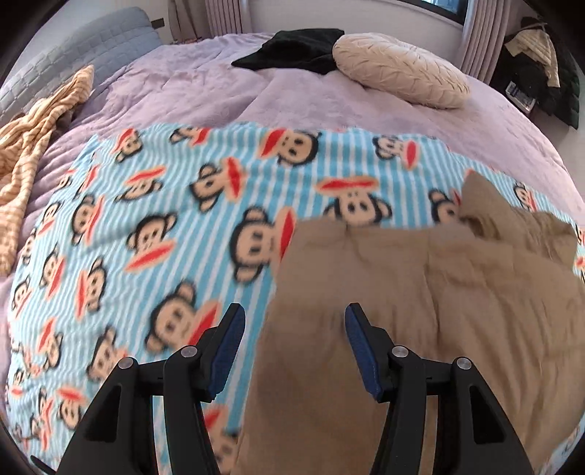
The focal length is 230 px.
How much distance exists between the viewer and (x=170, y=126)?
27.7 cm

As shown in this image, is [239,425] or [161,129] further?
[161,129]

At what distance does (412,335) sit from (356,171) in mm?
193

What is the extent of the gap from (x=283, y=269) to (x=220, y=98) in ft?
1.399

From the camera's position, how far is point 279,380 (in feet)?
0.357

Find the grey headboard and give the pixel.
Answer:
[91, 40]

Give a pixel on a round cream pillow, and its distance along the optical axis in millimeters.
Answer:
[398,69], 301 millimeters

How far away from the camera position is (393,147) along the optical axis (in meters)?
0.259

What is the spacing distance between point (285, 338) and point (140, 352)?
0.520 feet

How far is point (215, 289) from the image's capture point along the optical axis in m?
0.196

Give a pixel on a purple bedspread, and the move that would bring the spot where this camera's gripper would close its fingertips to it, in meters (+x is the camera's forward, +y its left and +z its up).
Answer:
[201,91], offset (0.289, 0.228, 0.423)

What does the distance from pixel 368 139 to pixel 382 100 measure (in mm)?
185

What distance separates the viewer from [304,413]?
10.1 cm

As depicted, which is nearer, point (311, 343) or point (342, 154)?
point (311, 343)

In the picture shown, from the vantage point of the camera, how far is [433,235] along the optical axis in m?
0.150

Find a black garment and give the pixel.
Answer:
(293, 49)

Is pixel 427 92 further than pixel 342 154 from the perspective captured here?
Yes

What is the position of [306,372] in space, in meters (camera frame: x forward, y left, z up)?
(0.110, -0.007, -0.067)

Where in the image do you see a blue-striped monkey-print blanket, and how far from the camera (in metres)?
[165,219], 0.230 metres

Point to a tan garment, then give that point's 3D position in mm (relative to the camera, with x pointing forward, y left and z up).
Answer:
[421,311], at (122, -79, -39)

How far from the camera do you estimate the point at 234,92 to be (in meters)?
0.378

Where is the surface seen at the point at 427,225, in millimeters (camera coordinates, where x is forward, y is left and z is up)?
(212, -143, 26)

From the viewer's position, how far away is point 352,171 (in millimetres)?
246
